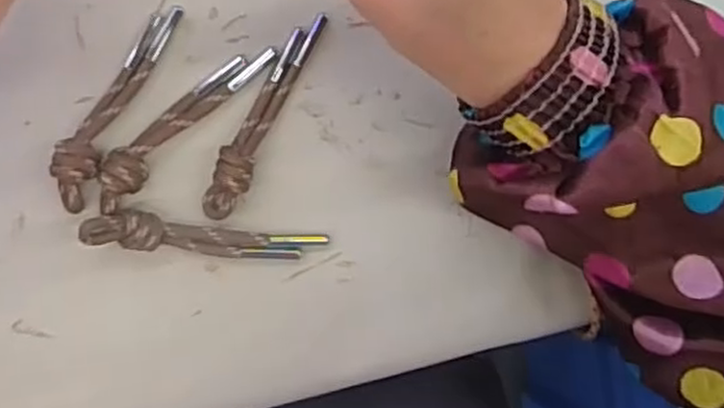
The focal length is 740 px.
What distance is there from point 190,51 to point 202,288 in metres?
0.094

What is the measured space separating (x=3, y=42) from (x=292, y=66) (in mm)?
110

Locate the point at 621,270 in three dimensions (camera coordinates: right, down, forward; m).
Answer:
(0.092, 0.023, 0.267)

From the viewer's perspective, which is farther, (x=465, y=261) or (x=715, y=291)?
(x=465, y=261)

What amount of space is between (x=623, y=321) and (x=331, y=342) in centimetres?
11.4

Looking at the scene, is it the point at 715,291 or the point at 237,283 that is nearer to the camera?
the point at 715,291

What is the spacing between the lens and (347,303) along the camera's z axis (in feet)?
0.996

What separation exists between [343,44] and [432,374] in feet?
0.505

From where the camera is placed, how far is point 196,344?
0.962 feet

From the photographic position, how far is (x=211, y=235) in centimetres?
28.8

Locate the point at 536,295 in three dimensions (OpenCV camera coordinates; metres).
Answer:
(0.074, 0.039, 0.320)

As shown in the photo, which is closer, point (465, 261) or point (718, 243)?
point (718, 243)

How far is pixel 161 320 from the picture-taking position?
0.292 metres

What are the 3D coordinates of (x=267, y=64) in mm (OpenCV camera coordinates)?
(-38, -56, 295)

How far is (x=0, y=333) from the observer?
282mm

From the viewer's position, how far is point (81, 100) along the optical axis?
28.5 centimetres

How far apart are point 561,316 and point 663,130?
0.114 meters

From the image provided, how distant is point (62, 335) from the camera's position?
286 mm

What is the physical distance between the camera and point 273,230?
0.975 feet

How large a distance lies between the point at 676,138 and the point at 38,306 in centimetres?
23.5

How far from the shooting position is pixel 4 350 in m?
0.282
